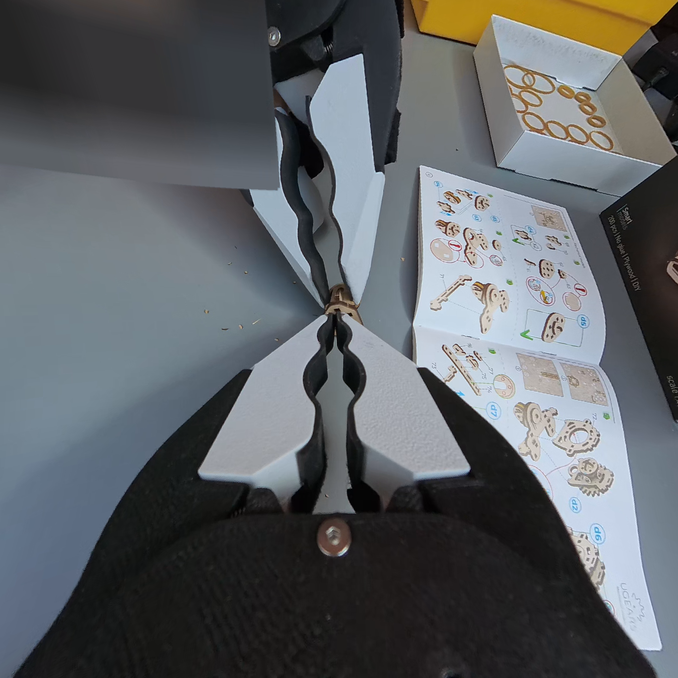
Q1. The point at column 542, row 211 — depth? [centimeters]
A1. I'd say 25.0 centimeters.

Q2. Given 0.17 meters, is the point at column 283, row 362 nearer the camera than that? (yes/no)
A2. yes

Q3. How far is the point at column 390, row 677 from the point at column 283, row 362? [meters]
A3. approx 0.076 meters

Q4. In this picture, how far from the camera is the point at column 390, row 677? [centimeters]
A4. About 3.7 centimeters.

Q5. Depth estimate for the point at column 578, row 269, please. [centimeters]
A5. The point at column 578, row 269 sits about 22.1 centimeters away.

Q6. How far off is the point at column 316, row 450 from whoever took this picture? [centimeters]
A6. About 7.4 centimeters.

